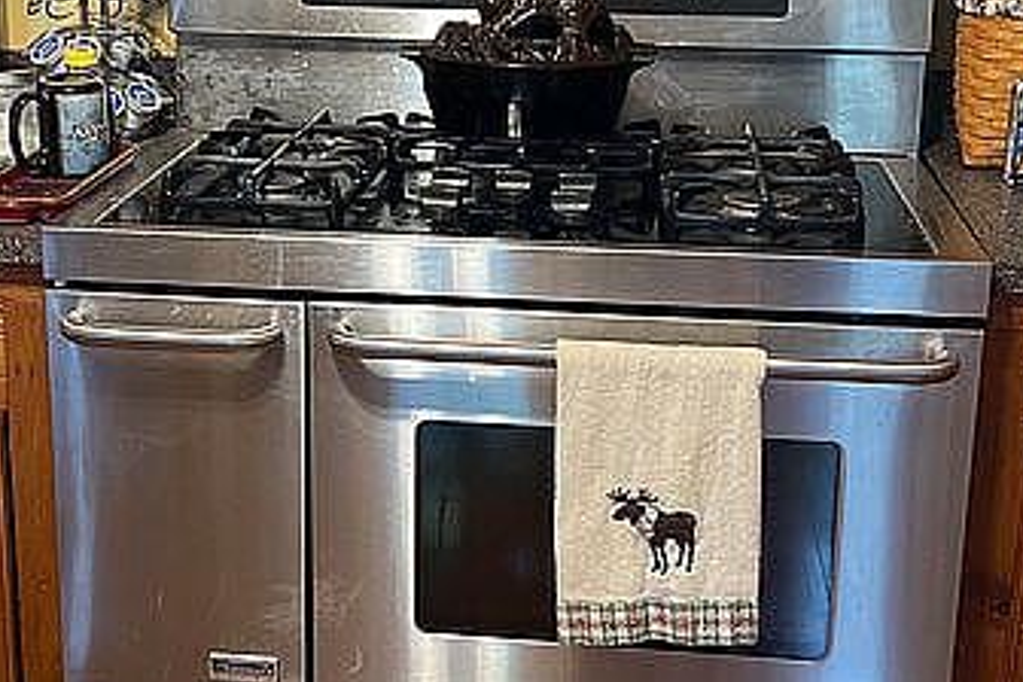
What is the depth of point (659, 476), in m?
1.970
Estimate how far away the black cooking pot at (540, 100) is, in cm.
224.2
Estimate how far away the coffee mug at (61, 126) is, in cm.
232.0
